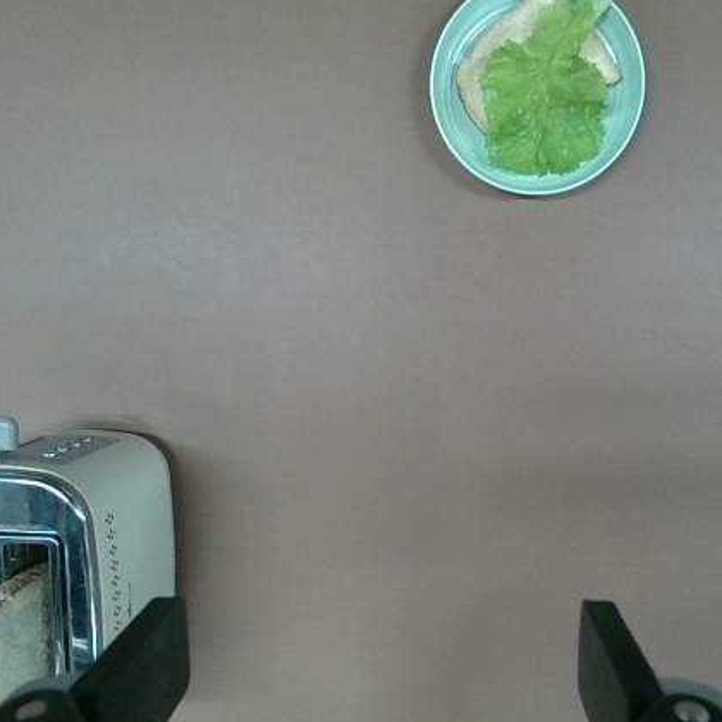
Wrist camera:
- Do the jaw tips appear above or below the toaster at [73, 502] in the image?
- Below
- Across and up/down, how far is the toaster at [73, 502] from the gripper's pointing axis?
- Left: 26 cm, down: 5 cm
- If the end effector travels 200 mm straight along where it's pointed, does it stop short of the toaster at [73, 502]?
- Yes
